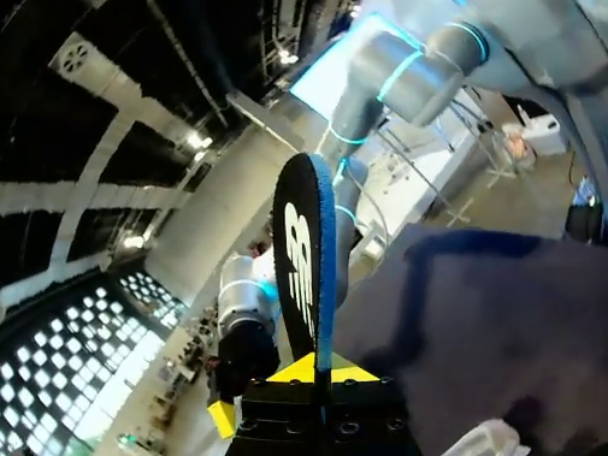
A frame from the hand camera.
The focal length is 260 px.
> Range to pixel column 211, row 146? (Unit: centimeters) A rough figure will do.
The camera is 732 cm from pixel column 211, row 146.
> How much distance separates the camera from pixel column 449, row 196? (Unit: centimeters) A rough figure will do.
About 243 cm.
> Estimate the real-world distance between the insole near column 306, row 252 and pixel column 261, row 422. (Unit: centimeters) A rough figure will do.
They're about 8 cm apart.
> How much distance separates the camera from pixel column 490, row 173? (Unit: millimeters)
Pixel column 490, row 173 sits about 1986 mm away.
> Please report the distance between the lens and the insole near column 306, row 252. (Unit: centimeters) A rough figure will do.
I'd estimate 12 cm.
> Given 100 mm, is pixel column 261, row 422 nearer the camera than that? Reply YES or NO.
YES.
